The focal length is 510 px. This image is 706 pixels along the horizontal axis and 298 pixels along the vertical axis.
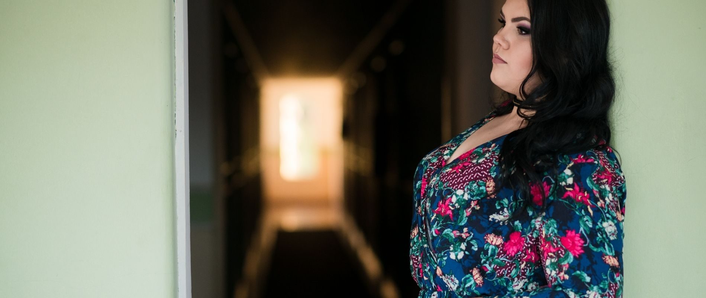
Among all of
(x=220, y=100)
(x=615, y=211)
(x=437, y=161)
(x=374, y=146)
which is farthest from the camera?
(x=374, y=146)

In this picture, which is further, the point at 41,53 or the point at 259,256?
the point at 259,256

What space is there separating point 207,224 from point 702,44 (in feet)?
6.56

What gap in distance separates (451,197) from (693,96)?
78cm

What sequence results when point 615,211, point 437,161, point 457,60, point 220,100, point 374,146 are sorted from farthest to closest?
1. point 374,146
2. point 220,100
3. point 457,60
4. point 437,161
5. point 615,211

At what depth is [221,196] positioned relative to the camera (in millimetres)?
3223

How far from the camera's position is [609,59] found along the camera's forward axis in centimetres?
138

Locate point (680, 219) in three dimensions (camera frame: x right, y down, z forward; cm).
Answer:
(91, 20, 141)

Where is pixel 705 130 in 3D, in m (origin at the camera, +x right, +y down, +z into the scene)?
(0.98, -0.05, 1.41)

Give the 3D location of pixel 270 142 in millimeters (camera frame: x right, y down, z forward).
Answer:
(-1914, -152, 11844)

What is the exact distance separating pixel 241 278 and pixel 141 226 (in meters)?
2.96

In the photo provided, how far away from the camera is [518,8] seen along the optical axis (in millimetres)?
1182

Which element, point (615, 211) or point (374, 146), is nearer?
point (615, 211)

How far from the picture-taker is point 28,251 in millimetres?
1447

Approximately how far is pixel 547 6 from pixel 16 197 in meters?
1.49

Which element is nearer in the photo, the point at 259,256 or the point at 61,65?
the point at 61,65

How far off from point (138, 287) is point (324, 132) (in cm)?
1159

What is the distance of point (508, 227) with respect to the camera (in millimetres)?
1113

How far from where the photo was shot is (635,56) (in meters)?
1.39

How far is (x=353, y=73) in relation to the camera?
8.46 metres

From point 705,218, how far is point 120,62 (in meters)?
1.69

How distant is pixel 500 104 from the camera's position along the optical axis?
1.50 m

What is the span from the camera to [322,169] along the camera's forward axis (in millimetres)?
12805
